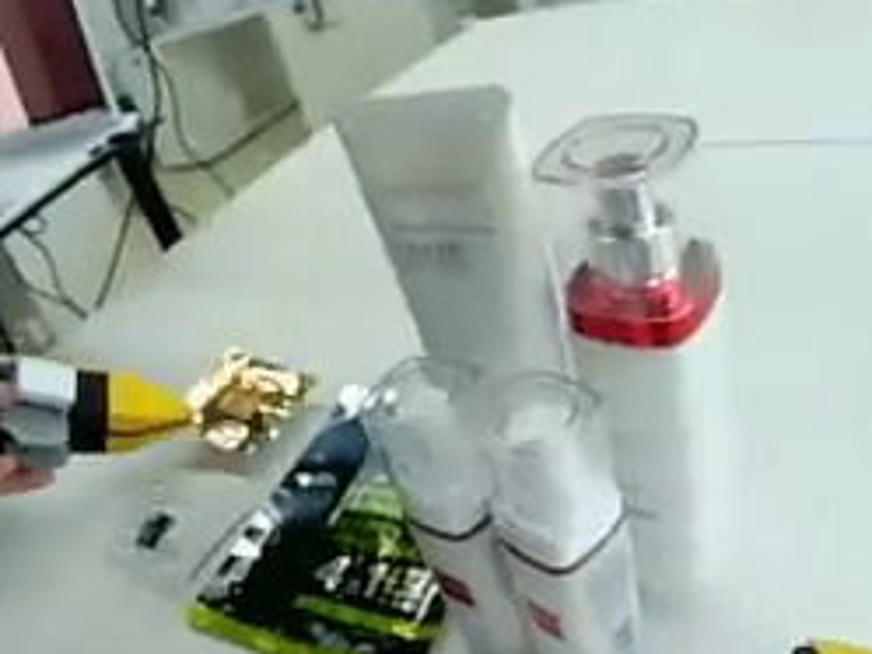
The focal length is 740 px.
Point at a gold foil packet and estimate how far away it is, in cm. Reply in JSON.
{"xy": [243, 403], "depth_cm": 40.2}
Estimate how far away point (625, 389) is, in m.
0.186
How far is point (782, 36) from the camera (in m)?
0.678
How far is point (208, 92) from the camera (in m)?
3.703
